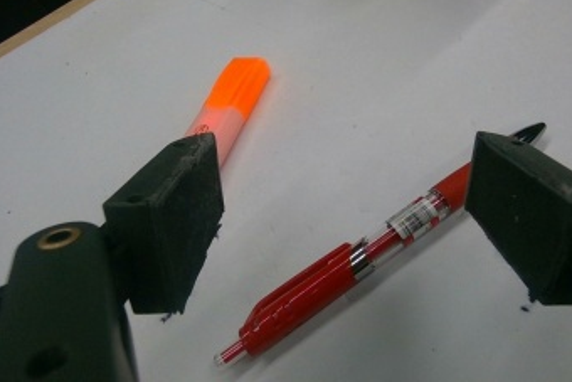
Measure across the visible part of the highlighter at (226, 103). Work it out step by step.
Actual size ≈ 2.5 cm
Edge pixels: (208, 93), (249, 116)
Apparent size = √((249 - 208)² + (116 - 93)²) = 47 px
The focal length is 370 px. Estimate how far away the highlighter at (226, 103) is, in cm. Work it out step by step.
Distance from the camera = focal length × actual size / apparent size = 370 × 2.5 / 47 = 19.7 cm
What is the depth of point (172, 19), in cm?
28.5
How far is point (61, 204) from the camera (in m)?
0.19
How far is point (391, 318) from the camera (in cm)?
12.4
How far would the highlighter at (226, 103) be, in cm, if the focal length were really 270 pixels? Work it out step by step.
Distance from the camera = focal length × actual size / apparent size = 270 × 2.5 / 47 = 14.4 cm
